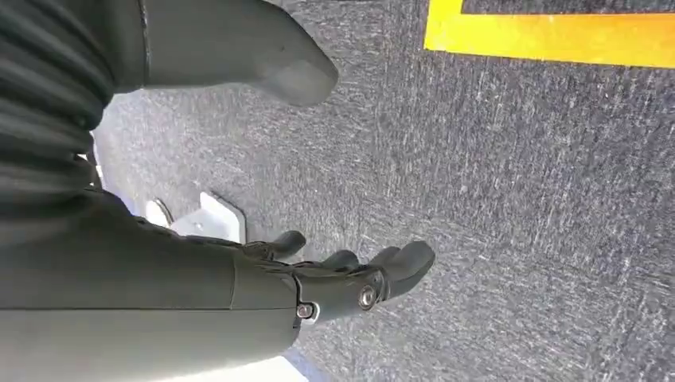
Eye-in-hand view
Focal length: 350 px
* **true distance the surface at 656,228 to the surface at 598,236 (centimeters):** 6
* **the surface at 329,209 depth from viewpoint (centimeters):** 91
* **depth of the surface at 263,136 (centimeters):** 103
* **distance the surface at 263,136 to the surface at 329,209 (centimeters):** 32
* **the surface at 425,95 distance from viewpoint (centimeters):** 64
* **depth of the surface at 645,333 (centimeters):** 50
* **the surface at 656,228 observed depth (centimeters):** 46
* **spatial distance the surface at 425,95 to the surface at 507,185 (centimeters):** 22
